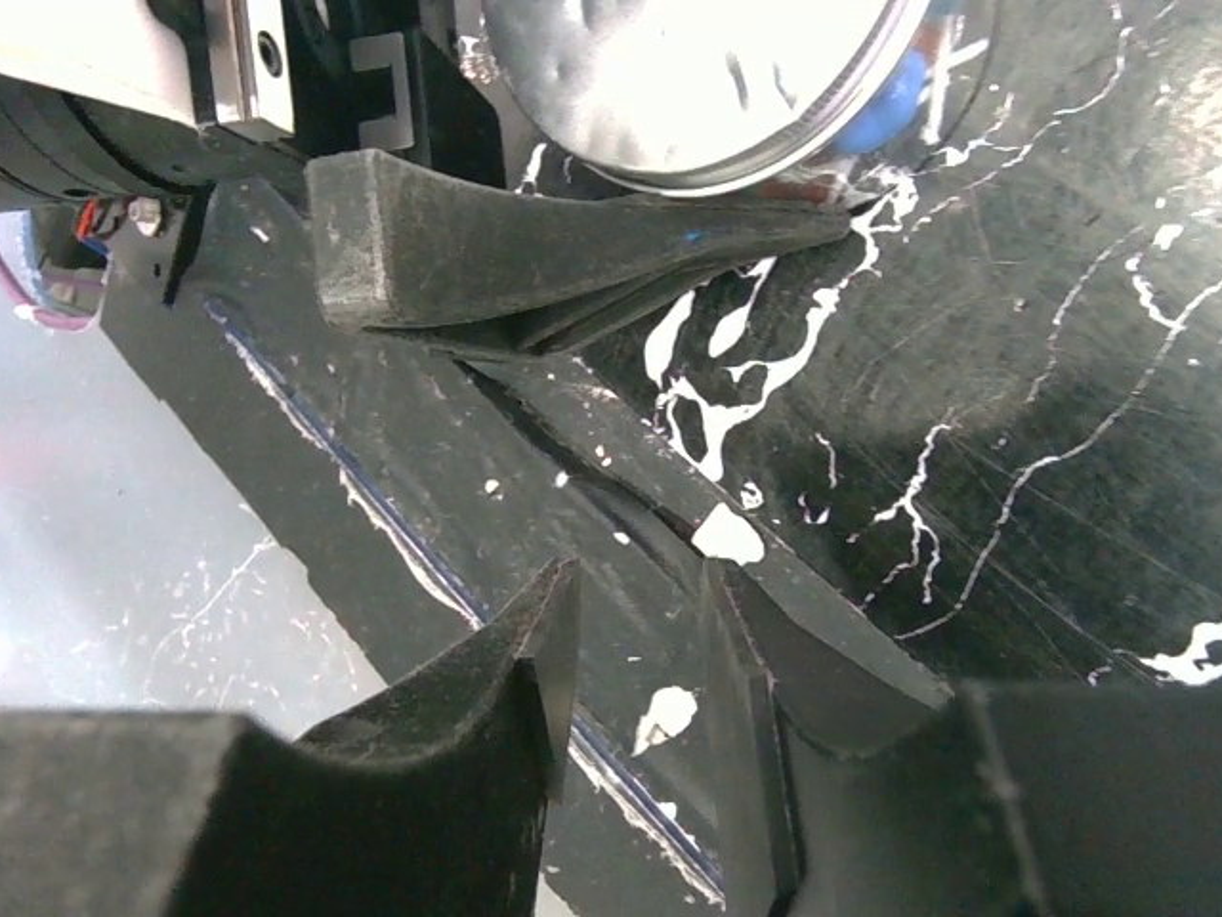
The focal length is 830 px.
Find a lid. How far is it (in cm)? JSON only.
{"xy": [692, 94], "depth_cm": 13.5}
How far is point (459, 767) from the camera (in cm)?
5.8
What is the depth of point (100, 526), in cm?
42.7
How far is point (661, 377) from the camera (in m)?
0.225
